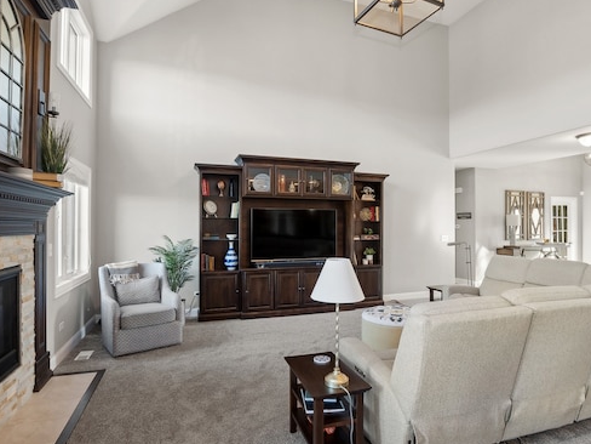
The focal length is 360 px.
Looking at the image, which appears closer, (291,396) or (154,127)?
(291,396)

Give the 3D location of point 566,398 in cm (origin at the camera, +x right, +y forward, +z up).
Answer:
(164, 216, -106)

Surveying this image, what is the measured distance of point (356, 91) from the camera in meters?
6.49

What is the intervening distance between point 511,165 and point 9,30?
8.30 metres

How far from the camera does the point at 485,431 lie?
1.99 meters

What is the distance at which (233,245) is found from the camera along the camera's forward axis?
551cm

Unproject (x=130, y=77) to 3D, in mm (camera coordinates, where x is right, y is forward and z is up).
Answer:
(-2368, 5284, 2079)

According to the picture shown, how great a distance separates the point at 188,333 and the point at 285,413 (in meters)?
2.32

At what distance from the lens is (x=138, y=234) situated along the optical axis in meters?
5.28

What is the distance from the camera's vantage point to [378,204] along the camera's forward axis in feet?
20.8

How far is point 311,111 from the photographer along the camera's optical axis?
6189mm

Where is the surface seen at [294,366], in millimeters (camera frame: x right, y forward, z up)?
(-2, 2220, -882)

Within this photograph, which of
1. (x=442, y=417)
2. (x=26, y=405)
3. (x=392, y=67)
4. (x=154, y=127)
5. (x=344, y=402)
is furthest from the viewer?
(x=392, y=67)

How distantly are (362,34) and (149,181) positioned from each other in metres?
4.52

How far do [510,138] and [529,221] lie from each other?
3.82m

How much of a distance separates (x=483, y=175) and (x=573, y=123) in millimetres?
3260

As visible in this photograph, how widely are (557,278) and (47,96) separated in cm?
545

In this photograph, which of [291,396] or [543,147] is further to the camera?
[543,147]

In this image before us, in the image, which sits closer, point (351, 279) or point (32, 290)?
point (351, 279)

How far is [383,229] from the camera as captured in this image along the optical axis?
642 centimetres

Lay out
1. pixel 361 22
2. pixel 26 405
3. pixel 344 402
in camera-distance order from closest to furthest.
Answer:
pixel 344 402, pixel 26 405, pixel 361 22

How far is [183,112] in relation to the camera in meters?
5.50

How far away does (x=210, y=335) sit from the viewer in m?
4.47
